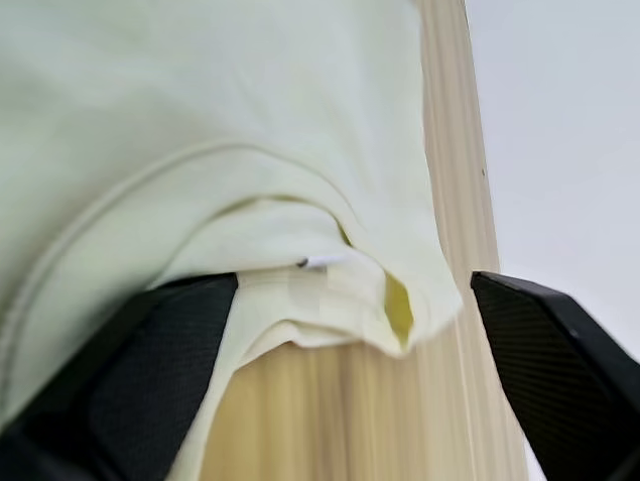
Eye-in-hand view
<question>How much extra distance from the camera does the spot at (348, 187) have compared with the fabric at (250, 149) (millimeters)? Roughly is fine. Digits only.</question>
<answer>37</answer>
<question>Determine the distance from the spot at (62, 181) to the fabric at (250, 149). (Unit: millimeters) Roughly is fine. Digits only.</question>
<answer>59</answer>
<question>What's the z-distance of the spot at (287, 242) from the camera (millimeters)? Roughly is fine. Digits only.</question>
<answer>116</answer>
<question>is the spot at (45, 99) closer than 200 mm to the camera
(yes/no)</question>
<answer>yes</answer>
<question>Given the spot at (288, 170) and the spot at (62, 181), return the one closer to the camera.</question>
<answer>spot at (62, 181)</answer>
